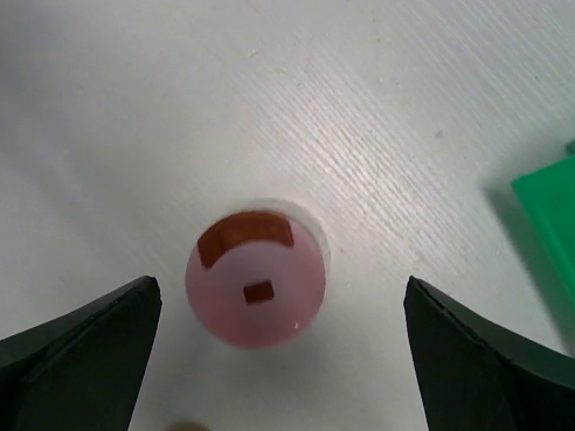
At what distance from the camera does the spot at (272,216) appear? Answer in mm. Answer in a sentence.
The distance between the lens and the spot at (272,216) is 152mm.
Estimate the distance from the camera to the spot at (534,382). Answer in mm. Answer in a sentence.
Seen from the camera, the spot at (534,382) lies at a depth of 66mm.
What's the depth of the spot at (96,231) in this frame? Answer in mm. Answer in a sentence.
The spot at (96,231) is at a depth of 257mm.
